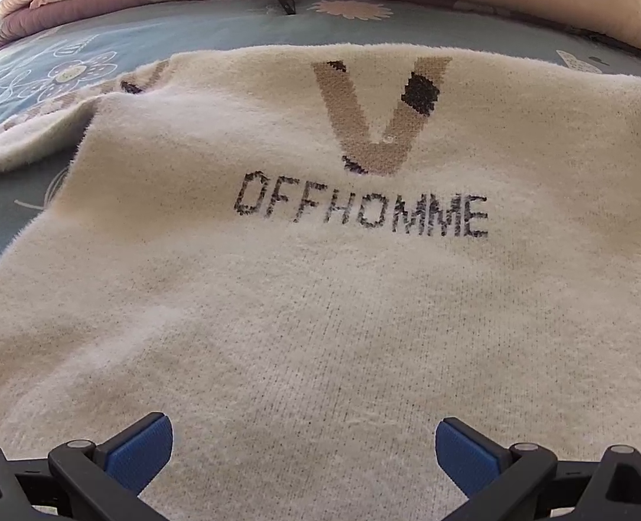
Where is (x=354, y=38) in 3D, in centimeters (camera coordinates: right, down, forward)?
(4.9, -31.8, 56.9)

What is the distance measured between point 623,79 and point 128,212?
396 millimetres

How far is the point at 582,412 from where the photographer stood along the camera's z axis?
174 mm

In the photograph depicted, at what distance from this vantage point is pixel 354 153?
30.8cm

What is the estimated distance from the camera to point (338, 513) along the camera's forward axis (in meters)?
0.15

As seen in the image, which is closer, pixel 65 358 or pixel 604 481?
pixel 604 481

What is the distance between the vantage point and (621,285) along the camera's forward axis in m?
0.22

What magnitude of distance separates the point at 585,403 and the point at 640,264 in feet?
0.38

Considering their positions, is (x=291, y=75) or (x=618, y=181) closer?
(x=618, y=181)

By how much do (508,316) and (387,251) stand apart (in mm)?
77

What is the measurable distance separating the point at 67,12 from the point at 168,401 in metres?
1.22

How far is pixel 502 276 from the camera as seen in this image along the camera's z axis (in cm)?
23.2

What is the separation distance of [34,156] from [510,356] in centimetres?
42.9

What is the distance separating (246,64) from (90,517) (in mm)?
394

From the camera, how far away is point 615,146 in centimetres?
26.1

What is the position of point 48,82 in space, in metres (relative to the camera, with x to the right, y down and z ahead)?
(-0.419, -0.295, 0.555)

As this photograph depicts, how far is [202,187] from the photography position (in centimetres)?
29.3

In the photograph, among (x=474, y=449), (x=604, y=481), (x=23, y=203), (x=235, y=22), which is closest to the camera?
(x=604, y=481)

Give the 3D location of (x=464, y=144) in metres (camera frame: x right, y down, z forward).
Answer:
(0.101, -0.084, 0.293)

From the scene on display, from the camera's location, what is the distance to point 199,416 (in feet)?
0.60

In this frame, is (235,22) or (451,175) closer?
(451,175)

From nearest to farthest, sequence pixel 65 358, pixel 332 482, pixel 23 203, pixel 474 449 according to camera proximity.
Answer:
1. pixel 474 449
2. pixel 332 482
3. pixel 65 358
4. pixel 23 203

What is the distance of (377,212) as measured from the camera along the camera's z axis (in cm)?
27.4
